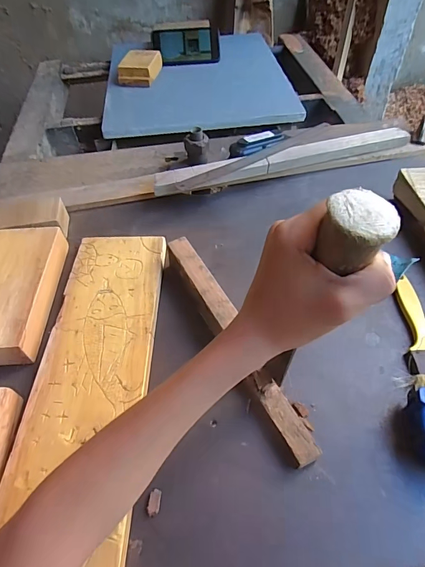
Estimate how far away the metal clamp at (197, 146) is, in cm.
58.5
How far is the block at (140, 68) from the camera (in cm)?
83.9
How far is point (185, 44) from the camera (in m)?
0.89
